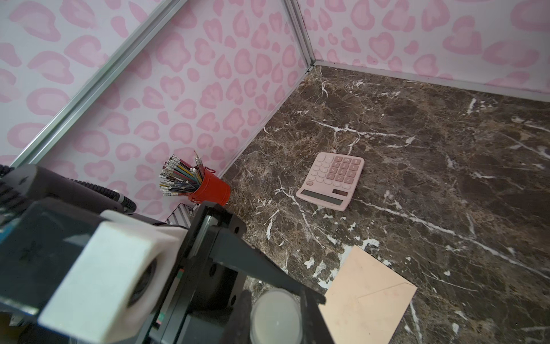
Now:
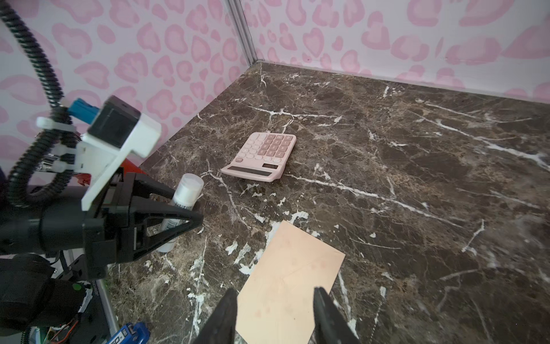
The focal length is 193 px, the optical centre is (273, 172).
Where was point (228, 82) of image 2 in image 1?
[288, 88]
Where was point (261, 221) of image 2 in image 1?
[334, 243]
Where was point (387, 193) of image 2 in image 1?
[465, 232]
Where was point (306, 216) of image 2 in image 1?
[377, 244]
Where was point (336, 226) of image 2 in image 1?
[408, 258]
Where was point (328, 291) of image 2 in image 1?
[400, 317]
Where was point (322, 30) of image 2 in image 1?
[393, 35]
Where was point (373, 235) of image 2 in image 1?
[447, 273]
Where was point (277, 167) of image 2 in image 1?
[347, 194]
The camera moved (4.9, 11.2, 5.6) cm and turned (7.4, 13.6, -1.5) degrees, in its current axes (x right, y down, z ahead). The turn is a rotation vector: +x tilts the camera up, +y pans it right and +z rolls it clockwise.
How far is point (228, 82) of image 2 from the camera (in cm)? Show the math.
Same point in image 1: (288, 88)
Lens distortion: small, but non-square pixels can throw off triangulation
Depth by eye ~ 76.0 cm
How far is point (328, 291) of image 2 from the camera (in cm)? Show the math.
Same point in image 1: (400, 317)
Lens distortion: small, but non-square pixels can throw off triangulation
Depth by eye ~ 26.1 cm
